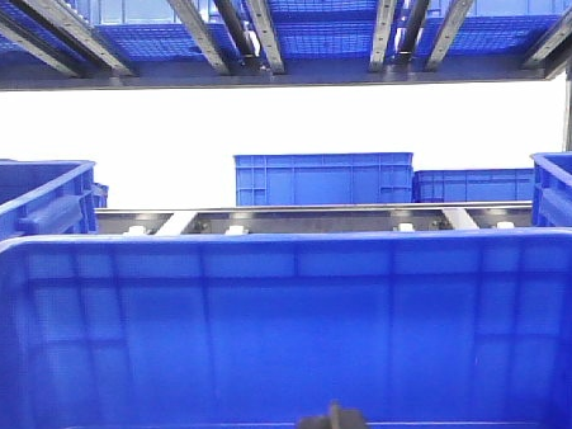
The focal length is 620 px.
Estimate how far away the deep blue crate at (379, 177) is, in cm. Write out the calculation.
Physical size ~ 42.9 cm
Edge pixels: (236, 180), (411, 177)
Apparent size = sqrt((411 - 236)**2 + (180 - 177)**2) = 175 px
Depth = focal length * physical size / apparent size = 620 * 42.9 / 175 = 152.0 cm
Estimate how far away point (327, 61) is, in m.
2.039
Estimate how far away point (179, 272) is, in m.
0.462
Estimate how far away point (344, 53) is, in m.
1.987
